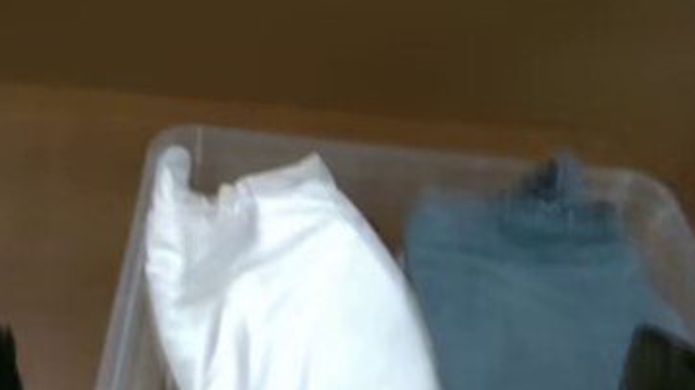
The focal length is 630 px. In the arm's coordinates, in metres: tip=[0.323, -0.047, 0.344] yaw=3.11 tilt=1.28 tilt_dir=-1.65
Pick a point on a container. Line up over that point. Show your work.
Container: pixel (134, 319)
Going straight down, the gripper lands: below the image
Error right in the image ≈ -0.063 m
Error up in the image ≈ 0.132 m
Image right, in the arm's axes = (cos(yaw), sin(yaw)) = (cos(3.11), sin(3.11)) = (-1.000, 0.032)
Image up, in the arm's axes = (-sin(yaw), cos(yaw)) = (-0.032, -1.000)
Move = error right × image right + error up × image up = -0.063 × (-1.000, 0.032) + 0.132 × (-0.032, -1.000) = (0.059, -0.134) m
New position = tip + move = (0.323, -0.047) + (0.059, -0.134) = (0.382, -0.181) m
Length of the move = √(0.059² + (-0.134)²) = 0.146 m
Lined up already (within 0.02 m)? 0.146 ≥ 0.02, so no
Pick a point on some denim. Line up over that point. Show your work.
Denim: pixel (535, 309)
Going straight down, the gripper lands: below the image
Error right in the image ≈ 0.178 m
Error up in the image ≈ 0.168 m
Image right, in the arm's axes = (cos(yaw), sin(yaw)) = (cos(3.11), sin(3.11)) = (-1.000, 0.032)
Image up, in the arm's axes = (-sin(yaw), cos(yaw)) = (-0.032, -1.000)
Move = error right × image right + error up × image up = 0.178 × (-1.000, 0.032) + 0.168 × (-0.032, -1.000) = (-0.183, -0.162) m
New position = tip + move = (0.323, -0.047) + (-0.183, -0.162) = (0.140, -0.209) m
Length of the move = √((-0.183)² + (-0.162)²) = 0.244 m
Lined up already (within 0.02 m)? 0.244 ≥ 0.02, so no
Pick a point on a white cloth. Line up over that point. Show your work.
White cloth: pixel (286, 329)
Going straight down, the gripper lands: below the image
Error right in the image ≈ 0.020 m
Error up in the image ≈ 0.135 m
Image right, in the arm's axes = (cos(yaw), sin(yaw)) = (cos(3.11), sin(3.11)) = (-1.000, 0.032)
Image up, in the arm's axes = (-sin(yaw), cos(yaw)) = (-0.032, -1.000)
Move = error right × image right + error up × image up = 0.020 × (-1.000, 0.032) + 0.135 × (-0.032, -1.000) = (-0.024, -0.134) m
New position = tip + move = (0.323, -0.047) + (-0.024, -0.134) = (0.299, -0.181) m
Length of the move = √((-0.024)² + (-0.134)²) = 0.136 m
Lined up already (within 0.02 m)? 0.136 ≥ 0.02, so no
